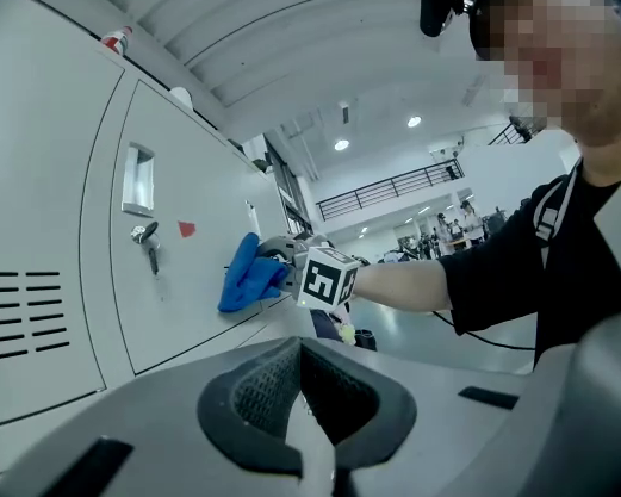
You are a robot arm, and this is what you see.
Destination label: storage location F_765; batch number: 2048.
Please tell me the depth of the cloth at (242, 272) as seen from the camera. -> 26.6 cm
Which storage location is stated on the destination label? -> F_765
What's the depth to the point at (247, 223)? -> 41.0 cm
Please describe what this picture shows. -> A person in a dark short-sleeved top holds a blue cloth against a light-coloured metal cabinet in a large indoor space, with part of a gripper visible in the foreground.
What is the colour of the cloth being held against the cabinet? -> Blue
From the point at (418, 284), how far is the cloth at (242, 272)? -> 30.3 cm
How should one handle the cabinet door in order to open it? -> Pull gently by its handle
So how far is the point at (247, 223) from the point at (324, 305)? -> 27.7 cm
